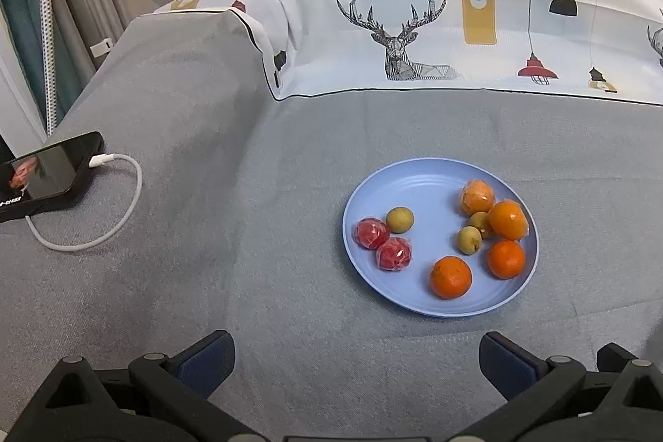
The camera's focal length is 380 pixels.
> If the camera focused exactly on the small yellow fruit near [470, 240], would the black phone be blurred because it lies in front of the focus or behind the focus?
In front of the focus.
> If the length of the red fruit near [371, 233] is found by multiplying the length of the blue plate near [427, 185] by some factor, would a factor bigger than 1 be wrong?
Yes.
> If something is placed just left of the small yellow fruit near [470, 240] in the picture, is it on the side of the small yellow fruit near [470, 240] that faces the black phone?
Yes.
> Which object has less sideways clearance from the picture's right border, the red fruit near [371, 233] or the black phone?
The red fruit.
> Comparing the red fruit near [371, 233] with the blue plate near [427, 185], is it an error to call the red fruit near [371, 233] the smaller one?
No.
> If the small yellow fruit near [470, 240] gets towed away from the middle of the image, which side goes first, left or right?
Right.
